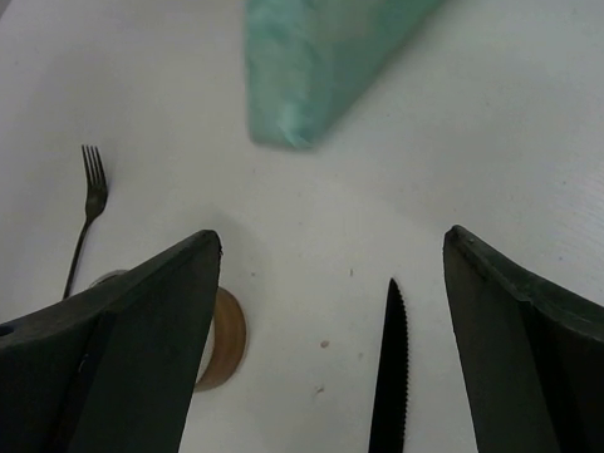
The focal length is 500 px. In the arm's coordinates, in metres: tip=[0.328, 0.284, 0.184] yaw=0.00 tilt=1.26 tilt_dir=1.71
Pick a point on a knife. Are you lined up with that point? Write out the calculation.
Knife: at (388, 426)
Going straight down, the gripper lands at: (448, 294)
Offset right in the picture ≈ -0.041 m
Offset up in the picture ≈ -0.069 m
Picture right, in the arm's axes = (cos(yaw), sin(yaw)) = (cos(0.00), sin(0.00)) = (1.000, 0.000)
Picture up, in the arm's axes = (-sin(yaw), cos(yaw)) = (0.000, 1.000)
Move = offset right * picture right + offset up * picture up = -0.041 * (1.000, 0.000) + (-0.069) * (0.000, 1.000) = (-0.041, -0.069) m
New position = tip + move = (0.328, 0.284) + (-0.041, -0.069) = (0.287, 0.215) m
Distance to move = sqrt((-0.041)^2 + (-0.069)^2) = 0.080 m
Lined up (within 0.02 m)? 0.080 >= 0.02, so no
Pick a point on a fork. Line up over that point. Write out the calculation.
Fork: at (96, 172)
Going straight down, the gripper lands at: (448, 294)
Offset right in the picture ≈ -0.289 m
Offset up in the picture ≈ 0.117 m
Picture right, in the arm's axes = (cos(yaw), sin(yaw)) = (cos(0.00), sin(0.00)) = (1.000, 0.000)
Picture up, in the arm's axes = (-sin(yaw), cos(yaw)) = (0.000, 1.000)
Move = offset right * picture right + offset up * picture up = -0.289 * (1.000, 0.000) + 0.117 * (0.000, 1.000) = (-0.289, 0.117) m
New position = tip + move = (0.328, 0.284) + (-0.289, 0.117) = (0.039, 0.401) m
Distance to move = sqrt((-0.289)^2 + 0.117^2) = 0.312 m
Lined up before moving (within 0.02 m)? 0.312 >= 0.02, so no
